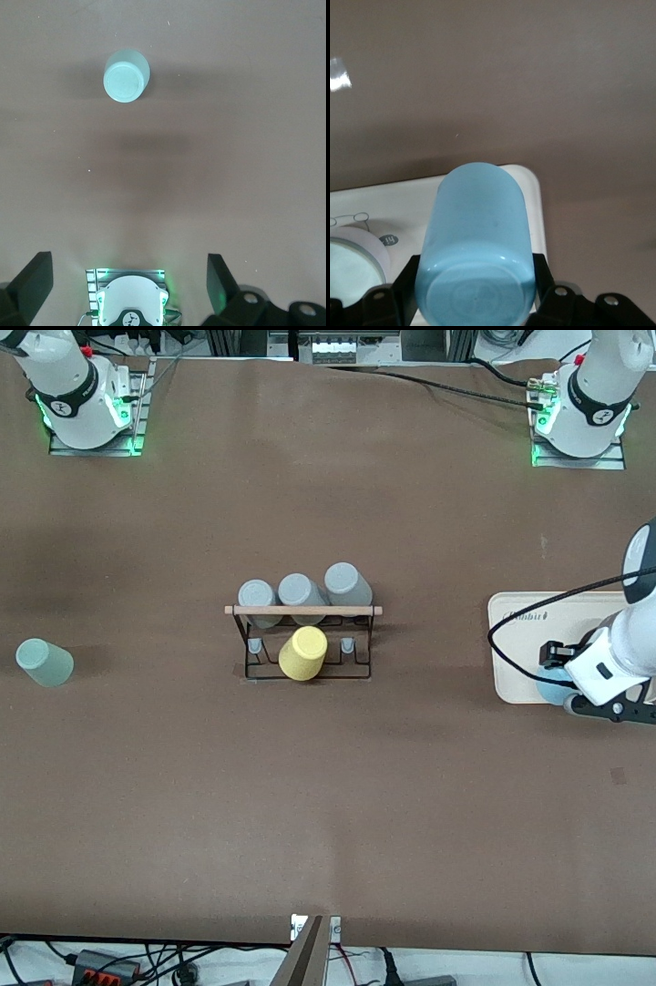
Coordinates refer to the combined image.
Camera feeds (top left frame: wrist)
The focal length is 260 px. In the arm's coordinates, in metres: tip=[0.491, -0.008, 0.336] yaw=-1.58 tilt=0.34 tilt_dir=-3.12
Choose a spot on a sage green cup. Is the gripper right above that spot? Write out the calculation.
Sage green cup: pixel (125, 76)
Where the gripper would land: (138, 113)
Offset right in the image ≈ -0.015 m
Offset up in the image ≈ 0.075 m
Image right, in the arm's axes = (cos(yaw), sin(yaw)) = (cos(-1.58), sin(-1.58)) = (-0.009, -1.000)
Image up, in the arm's axes = (-sin(yaw), cos(yaw)) = (1.000, -0.009)
Move = offset right × image right + offset up × image up = -0.015 × (-0.009, -1.000) + 0.075 × (1.000, -0.009) = (0.075, 0.014) m
New position = tip + move = (0.491, -0.008) + (0.075, 0.014) = (0.566, 0.006) m
Distance to move = √(0.075² + 0.014²) = 0.076 m
Lined up (within 0.02 m)? 0.076 ≥ 0.02, so no
